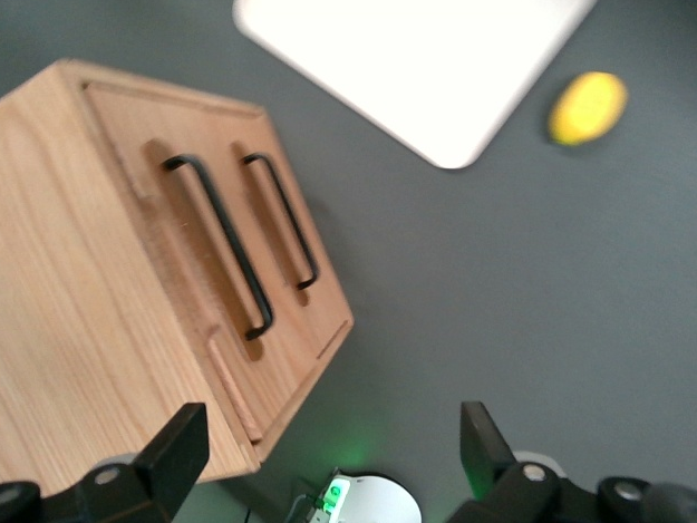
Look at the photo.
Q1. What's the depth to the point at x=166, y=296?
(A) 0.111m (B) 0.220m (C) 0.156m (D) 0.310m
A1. D

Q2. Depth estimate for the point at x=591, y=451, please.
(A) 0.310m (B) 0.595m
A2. B

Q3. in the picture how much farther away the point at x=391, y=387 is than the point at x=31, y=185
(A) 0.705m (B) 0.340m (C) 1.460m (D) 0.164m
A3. B

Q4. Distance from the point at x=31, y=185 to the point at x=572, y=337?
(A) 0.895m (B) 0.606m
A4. B

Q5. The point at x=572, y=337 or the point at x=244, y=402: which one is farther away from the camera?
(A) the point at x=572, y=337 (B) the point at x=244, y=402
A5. A

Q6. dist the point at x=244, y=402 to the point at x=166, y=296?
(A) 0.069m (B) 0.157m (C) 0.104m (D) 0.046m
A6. C

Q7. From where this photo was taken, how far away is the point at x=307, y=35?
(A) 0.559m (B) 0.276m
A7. A

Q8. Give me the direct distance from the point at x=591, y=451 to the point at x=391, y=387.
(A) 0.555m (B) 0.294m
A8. B

